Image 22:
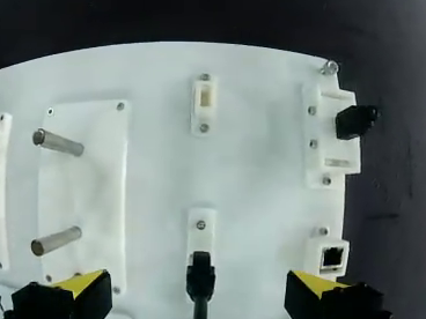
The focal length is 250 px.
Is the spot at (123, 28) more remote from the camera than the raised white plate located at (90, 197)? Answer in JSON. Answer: {"estimate": true}
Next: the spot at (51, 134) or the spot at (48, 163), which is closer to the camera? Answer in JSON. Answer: {"estimate": "spot at (51, 134)"}
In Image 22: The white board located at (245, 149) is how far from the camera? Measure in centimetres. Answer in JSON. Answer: {"estimate_cm": 14.3}
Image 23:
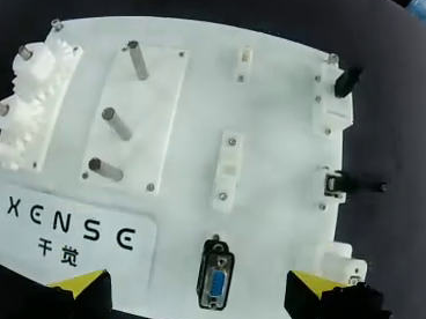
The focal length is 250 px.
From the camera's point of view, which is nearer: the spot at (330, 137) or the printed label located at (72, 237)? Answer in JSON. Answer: {"estimate": "printed label located at (72, 237)"}
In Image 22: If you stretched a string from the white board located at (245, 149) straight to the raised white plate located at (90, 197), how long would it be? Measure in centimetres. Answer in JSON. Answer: {"estimate_cm": 9.5}
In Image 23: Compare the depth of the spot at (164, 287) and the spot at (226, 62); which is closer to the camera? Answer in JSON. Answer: {"estimate": "spot at (164, 287)"}
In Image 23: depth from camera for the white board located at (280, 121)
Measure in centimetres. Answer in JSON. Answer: {"estimate_cm": 18.5}
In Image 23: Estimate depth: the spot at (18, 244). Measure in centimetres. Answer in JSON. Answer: {"estimate_cm": 14.7}
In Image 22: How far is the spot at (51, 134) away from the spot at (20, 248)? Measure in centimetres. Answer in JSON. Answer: {"estimate_cm": 9.9}
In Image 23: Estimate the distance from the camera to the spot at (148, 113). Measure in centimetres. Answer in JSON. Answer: {"estimate_cm": 17.3}
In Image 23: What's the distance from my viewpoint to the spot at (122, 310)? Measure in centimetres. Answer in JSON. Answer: {"estimate_cm": 14.6}
